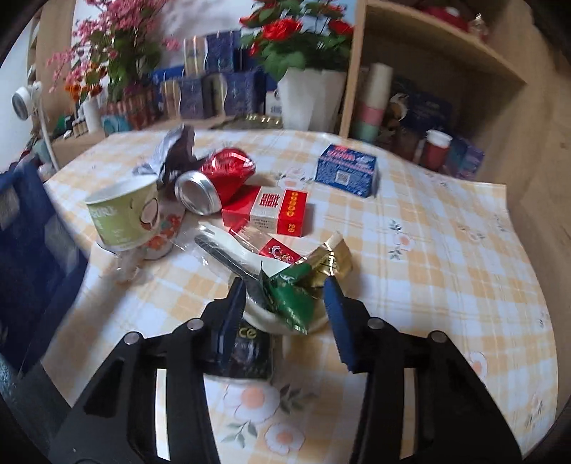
- From the camera's point of view, which is nearer: the surface at [228, 346] or the surface at [293, 287]?
1. the surface at [228, 346] 2. the surface at [293, 287]
- 1.
- From the camera's point of view, which is nearer: the surface at [463, 245] or the surface at [150, 249]?
1. the surface at [463, 245] 2. the surface at [150, 249]
- 2.
- From the camera's point of view, which is nearer: the surface at [445, 264] or the surface at [102, 215]?
1. the surface at [445, 264] 2. the surface at [102, 215]
- 2.
- Could you tell me how far apart the surface at [102, 215] and the surface at [150, 249] really are?
1. 12 cm 2. 8 cm 3. 19 cm
- 2.
- From where this photo was taken, how far away is the surface at [200, 272]?
1. 31 cm 2. 20 cm 3. 12 cm
- 2.
- Any idea how far the surface at [228, 346] is from the surface at [293, 287]?
1. 7 cm 2. 12 cm
- 1.
